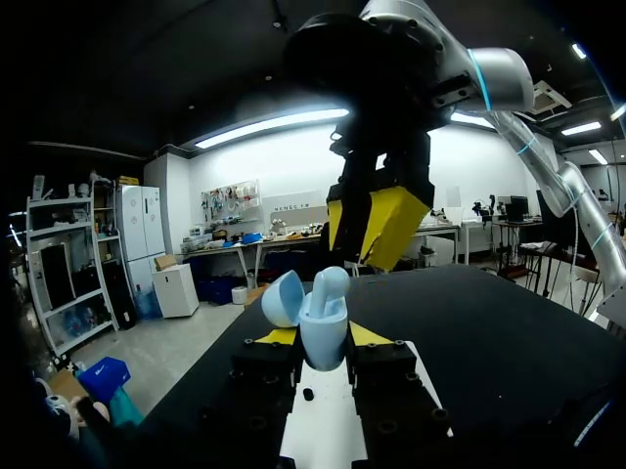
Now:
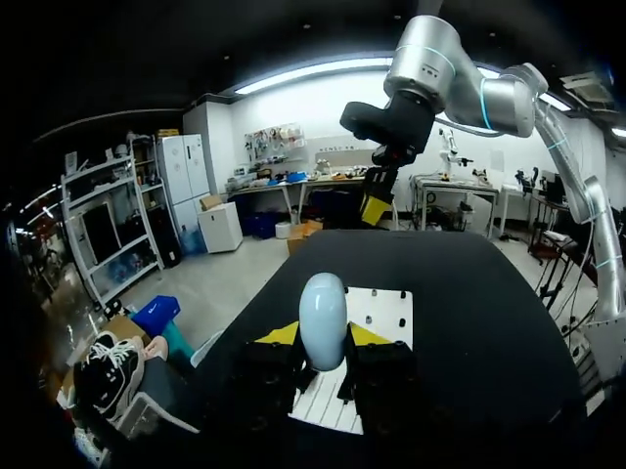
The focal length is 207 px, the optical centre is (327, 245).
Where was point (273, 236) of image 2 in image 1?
[229, 302]
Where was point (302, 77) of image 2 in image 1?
[259, 133]
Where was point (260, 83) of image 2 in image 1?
[221, 136]
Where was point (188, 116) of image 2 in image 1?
[149, 167]
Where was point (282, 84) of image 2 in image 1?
[239, 140]
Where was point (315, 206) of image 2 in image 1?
[271, 269]
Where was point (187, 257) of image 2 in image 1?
[142, 320]
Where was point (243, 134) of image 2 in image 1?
[199, 192]
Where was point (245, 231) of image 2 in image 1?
[200, 295]
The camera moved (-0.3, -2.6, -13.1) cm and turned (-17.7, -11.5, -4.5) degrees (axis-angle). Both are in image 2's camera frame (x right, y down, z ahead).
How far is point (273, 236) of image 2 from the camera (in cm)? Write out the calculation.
In image 1: (229, 302)
Lens distortion: too large to triangulate
Depth ≈ 296.9 cm
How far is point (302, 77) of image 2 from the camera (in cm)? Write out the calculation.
In image 1: (259, 133)
Lens distortion: too large to triangulate
Depth ≈ 251.3 cm
